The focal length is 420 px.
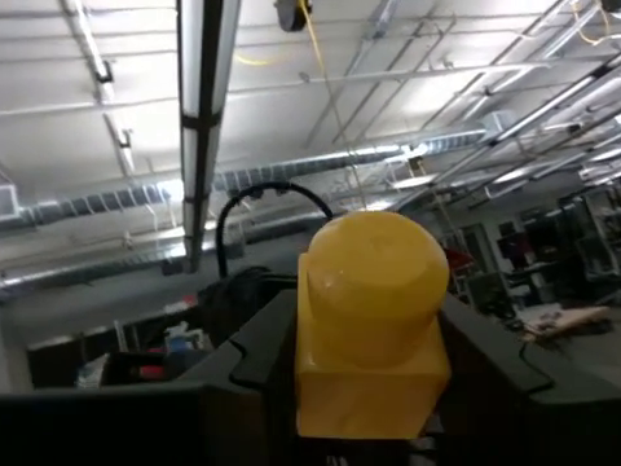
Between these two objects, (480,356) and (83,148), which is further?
(83,148)

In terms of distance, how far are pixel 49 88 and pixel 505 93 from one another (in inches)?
169.48

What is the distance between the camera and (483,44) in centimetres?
358.0

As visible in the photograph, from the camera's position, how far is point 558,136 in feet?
17.359

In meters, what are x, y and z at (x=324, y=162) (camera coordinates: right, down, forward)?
(0.152, -0.773, 4.598)

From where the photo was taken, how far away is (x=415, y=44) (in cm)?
334.8

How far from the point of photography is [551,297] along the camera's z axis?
511.3 cm

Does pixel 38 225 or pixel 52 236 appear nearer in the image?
pixel 38 225

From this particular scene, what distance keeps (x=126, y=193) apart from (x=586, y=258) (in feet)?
17.965

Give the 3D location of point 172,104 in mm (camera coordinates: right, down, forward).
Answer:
(-1065, -995, 3262)

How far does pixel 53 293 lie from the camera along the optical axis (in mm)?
4840

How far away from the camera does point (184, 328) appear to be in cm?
217.5

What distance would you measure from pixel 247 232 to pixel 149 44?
2.709m

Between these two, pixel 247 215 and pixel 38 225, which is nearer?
pixel 38 225

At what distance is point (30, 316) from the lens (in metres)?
4.748

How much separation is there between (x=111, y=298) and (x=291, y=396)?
210.31 inches

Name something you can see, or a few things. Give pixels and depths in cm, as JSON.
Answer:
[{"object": "yellow block", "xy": [369, 322], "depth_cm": 7.1}]

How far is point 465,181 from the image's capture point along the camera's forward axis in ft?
18.150
